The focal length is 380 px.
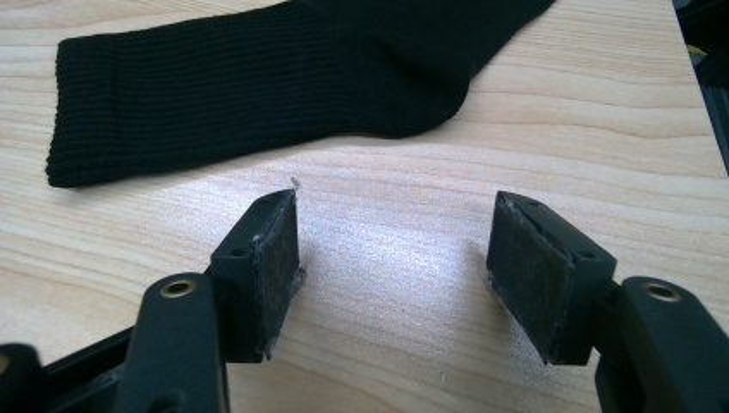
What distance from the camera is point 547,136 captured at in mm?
130

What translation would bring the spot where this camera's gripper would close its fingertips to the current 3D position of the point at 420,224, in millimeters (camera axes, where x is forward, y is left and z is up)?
(0, -8, 1)

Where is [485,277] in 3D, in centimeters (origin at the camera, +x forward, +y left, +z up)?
(10.5, -3.4, -2.0)

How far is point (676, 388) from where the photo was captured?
0.045 m

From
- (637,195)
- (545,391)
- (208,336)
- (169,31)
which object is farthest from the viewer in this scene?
(169,31)

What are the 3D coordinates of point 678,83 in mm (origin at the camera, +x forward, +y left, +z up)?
(142, -121, 47)

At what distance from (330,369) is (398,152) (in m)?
0.070

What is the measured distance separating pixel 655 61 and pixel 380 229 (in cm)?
13.4

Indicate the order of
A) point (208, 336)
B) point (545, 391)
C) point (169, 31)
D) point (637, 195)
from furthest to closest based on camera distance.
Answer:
point (169, 31)
point (637, 195)
point (545, 391)
point (208, 336)

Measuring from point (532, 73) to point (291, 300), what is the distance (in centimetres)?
12.4

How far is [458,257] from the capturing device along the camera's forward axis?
10.7cm

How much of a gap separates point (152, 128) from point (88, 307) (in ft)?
0.190

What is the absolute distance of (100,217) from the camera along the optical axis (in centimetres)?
11.4

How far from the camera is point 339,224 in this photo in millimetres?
113

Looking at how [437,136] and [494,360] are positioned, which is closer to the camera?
[494,360]

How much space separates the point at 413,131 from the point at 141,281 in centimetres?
9.5

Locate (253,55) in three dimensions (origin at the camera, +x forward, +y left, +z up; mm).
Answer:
(139, 41, 56)

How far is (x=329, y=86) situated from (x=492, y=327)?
9.4 centimetres

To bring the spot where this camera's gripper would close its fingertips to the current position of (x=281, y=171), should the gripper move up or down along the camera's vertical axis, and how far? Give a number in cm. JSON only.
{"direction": "up", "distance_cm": 1.8}

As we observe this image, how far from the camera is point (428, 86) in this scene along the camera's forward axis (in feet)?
0.430

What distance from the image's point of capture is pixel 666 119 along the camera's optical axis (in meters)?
0.133

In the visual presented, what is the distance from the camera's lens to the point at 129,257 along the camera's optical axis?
0.108 meters

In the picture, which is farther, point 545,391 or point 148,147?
point 148,147

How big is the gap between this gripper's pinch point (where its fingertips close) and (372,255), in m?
0.011

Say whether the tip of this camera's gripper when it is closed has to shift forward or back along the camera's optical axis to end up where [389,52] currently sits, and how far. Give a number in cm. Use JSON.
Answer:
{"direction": "forward", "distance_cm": 2.5}

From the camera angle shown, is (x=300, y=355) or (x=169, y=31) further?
(x=169, y=31)

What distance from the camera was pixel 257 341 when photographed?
69mm
